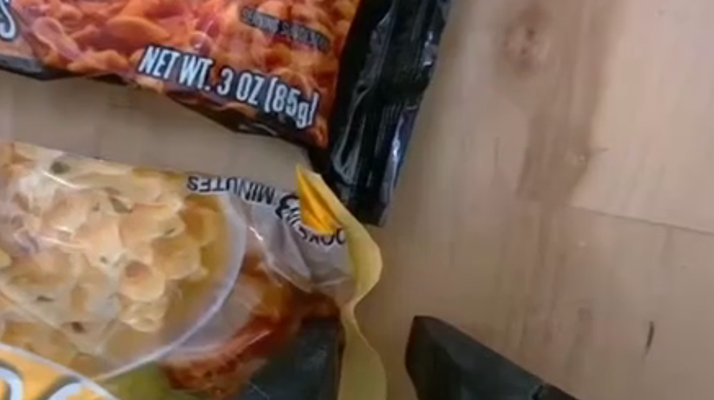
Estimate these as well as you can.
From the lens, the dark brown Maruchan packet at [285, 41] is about 83 millimeters away.
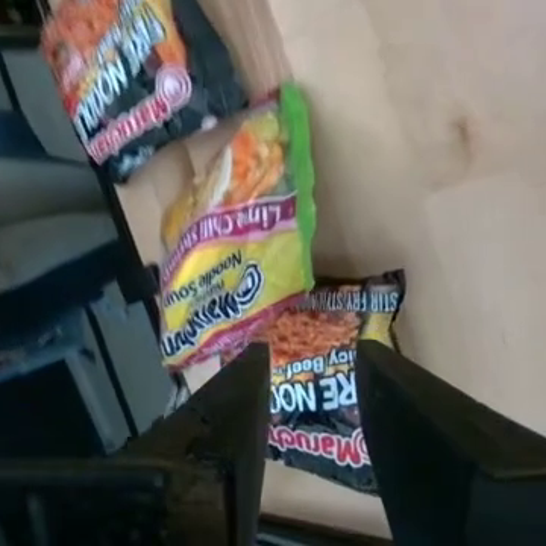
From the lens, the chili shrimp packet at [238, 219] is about 235 millimeters away.
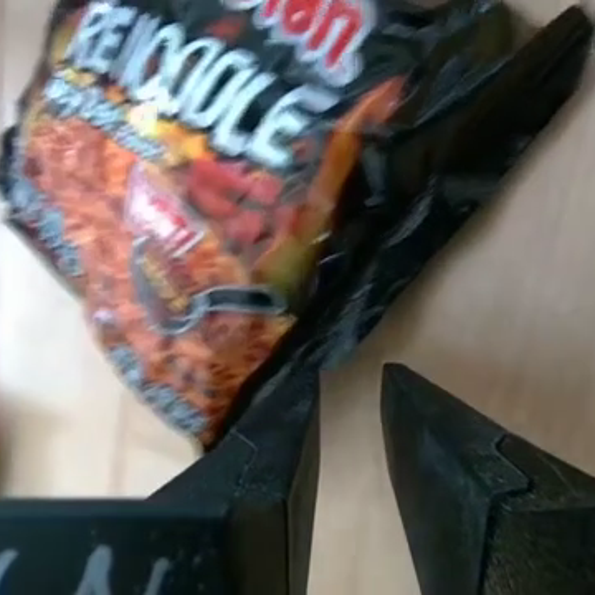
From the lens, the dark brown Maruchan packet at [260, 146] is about 103 millimeters away.
